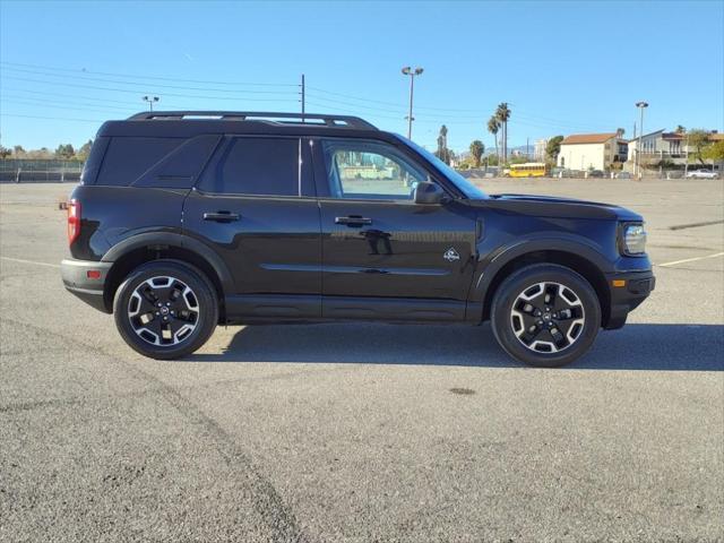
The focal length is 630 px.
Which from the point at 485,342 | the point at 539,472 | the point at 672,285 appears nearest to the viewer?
the point at 539,472

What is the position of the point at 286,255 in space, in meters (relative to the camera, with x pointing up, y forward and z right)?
(0.13, 4.98, -0.59)

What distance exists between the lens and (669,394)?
449 cm

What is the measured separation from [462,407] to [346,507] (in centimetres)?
147

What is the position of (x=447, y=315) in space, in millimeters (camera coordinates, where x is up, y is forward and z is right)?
(-342, 4984, 671)

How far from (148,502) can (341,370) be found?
219cm

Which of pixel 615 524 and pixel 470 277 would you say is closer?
pixel 615 524

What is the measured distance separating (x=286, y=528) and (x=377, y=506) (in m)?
0.44

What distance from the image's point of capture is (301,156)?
5.09 meters

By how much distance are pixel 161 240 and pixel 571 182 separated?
58212mm

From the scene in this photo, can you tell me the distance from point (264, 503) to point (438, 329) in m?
3.63

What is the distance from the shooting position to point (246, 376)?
473 centimetres

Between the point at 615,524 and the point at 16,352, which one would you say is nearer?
the point at 615,524

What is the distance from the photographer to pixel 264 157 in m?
5.09

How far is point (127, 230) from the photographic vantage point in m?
5.00

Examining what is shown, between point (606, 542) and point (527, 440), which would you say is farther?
point (527, 440)

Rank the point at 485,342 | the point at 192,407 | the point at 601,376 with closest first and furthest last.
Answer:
the point at 192,407 → the point at 601,376 → the point at 485,342

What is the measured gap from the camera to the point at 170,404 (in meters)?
4.11

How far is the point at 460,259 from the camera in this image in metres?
4.93

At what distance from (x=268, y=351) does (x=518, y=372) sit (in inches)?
81.9

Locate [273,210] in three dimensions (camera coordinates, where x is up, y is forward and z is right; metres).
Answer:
(0.47, 4.96, -0.69)

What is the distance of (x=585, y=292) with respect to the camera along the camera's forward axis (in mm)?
4922

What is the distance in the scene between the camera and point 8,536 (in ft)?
8.59
